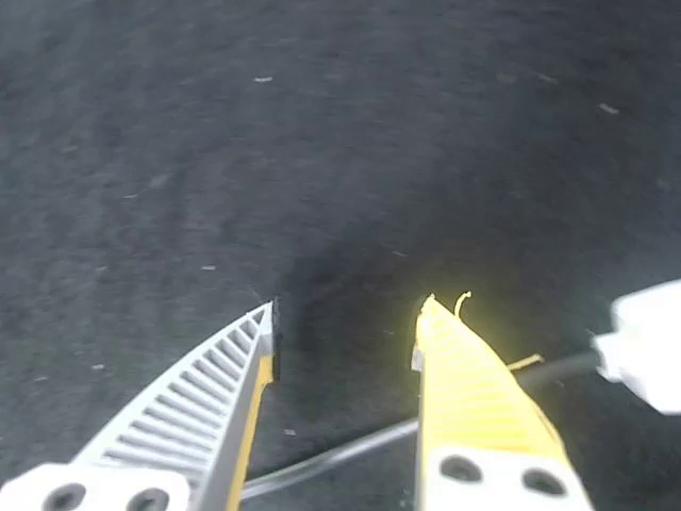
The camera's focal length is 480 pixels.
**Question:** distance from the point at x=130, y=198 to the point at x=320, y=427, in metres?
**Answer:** about 0.08m

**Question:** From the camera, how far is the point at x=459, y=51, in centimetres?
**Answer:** about 13cm

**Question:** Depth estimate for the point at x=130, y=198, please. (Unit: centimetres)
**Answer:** about 13cm

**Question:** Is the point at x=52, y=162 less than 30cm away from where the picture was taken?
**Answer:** yes

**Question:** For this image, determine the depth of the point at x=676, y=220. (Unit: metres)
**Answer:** about 0.13m

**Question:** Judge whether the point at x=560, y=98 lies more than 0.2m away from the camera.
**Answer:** no

